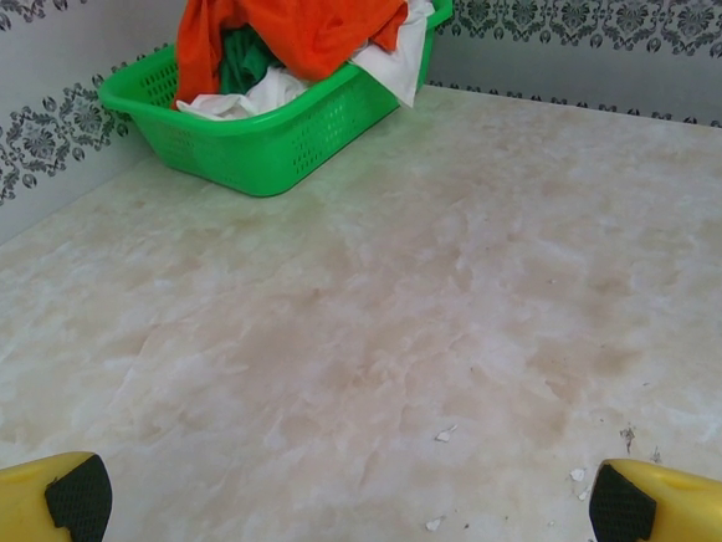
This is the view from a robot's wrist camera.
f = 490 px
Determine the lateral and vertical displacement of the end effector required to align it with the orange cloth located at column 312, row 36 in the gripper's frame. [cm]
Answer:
left: 3.3, then up: 9.5
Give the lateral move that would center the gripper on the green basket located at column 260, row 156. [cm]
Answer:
left: 8.0
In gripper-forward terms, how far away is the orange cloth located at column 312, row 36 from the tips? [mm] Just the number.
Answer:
429
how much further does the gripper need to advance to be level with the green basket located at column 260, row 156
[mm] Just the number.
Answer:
384
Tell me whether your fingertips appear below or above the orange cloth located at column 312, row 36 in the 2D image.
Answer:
below
